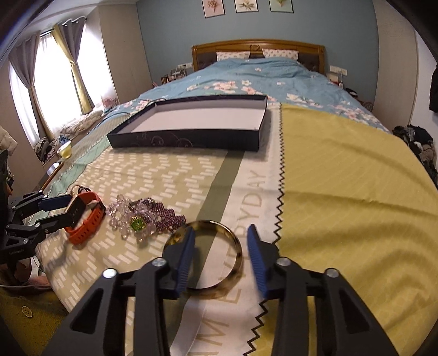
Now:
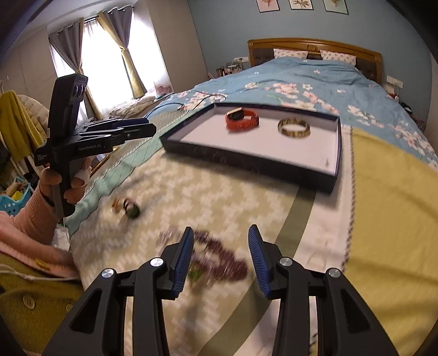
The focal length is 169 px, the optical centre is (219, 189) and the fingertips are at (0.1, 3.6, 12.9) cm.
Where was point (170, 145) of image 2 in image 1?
[116, 141]
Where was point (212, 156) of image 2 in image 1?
[152, 140]
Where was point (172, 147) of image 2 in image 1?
[118, 143]
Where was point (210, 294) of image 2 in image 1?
[155, 245]
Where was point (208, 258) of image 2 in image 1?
[151, 215]
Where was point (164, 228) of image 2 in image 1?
[113, 202]
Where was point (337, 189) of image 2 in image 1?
[265, 147]
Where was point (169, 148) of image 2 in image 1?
[116, 144]
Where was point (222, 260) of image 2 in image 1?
[163, 215]
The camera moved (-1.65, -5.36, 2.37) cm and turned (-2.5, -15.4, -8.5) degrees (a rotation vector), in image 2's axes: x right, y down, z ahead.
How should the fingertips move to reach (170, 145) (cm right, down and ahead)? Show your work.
Match in image 1: (116, 141)
Lens distortion: too large to triangulate
Depth by eye: about 29.2 cm
Right of the camera: about -9.1 cm
Down from the camera: about -8.2 cm
Offset = (right, down, depth) - fingertips = (-9.1, -8.2, 29.2) - (0.1, 3.6, 12.9) = (-9.2, -11.8, 16.3) cm
Would the fingertips close on that exact spot? no
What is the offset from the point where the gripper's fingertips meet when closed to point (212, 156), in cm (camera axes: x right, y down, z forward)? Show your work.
Match in image 1: (152, 140)
Lens distortion: too large to triangulate
Depth by eye: about 24.6 cm
Right of the camera = (x - centre x) * depth / focal length = (212 - 219) * 24.6 / 169 = -1.0 cm
Down from the camera = (y - centre y) * depth / focal length = (156 - 189) * 24.6 / 169 = -4.8 cm
Offset = (right, down, depth) - fingertips = (-1.0, -4.8, 24.6) - (0.1, 3.6, 12.9) = (-1.1, -8.4, 11.7) cm
Would the fingertips close on that exact spot? no
